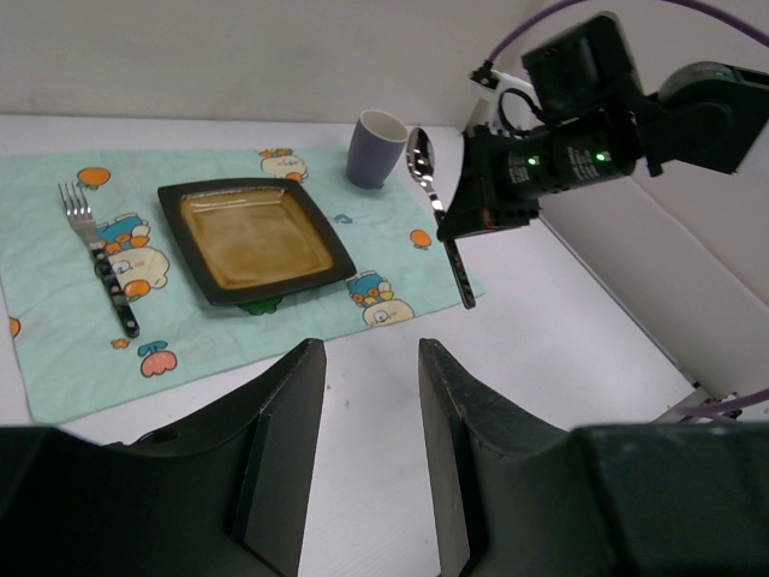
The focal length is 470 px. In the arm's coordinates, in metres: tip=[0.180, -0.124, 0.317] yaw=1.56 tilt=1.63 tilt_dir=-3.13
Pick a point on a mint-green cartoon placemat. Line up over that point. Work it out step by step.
Mint-green cartoon placemat: pixel (81, 369)
Going straight down, the gripper lands at: (243, 569)
Offset right in the image ~ -0.174 m
Offset up in the image ~ 0.147 m
Image right, in the arm's axes = (cos(yaw), sin(yaw)) = (cos(1.56), sin(1.56)) = (0.011, 1.000)
Image up, in the arm's axes = (-sin(yaw), cos(yaw)) = (-1.000, 0.011)
Move = offset right * image right + offset up * image up = -0.174 * (0.011, 1.000) + 0.147 * (-1.000, 0.011) = (-0.149, -0.172) m
Goal = tip + move = (0.180, -0.124) + (-0.149, -0.172) = (0.031, -0.296) m
Distance to move = sqrt((-0.149)**2 + (-0.172)**2) = 0.228 m
Already lined up (within 0.02 m)? 0.228 >= 0.02, so no
